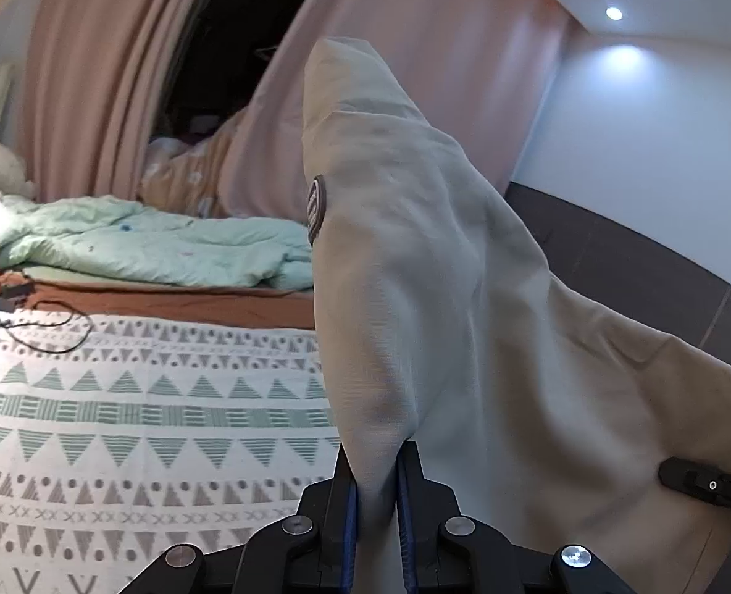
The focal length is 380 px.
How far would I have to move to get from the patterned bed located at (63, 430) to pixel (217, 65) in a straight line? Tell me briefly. Approximately 175.2 cm.
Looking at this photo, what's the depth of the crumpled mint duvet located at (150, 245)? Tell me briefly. About 111.3 cm.
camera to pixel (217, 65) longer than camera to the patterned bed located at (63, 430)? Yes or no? Yes.
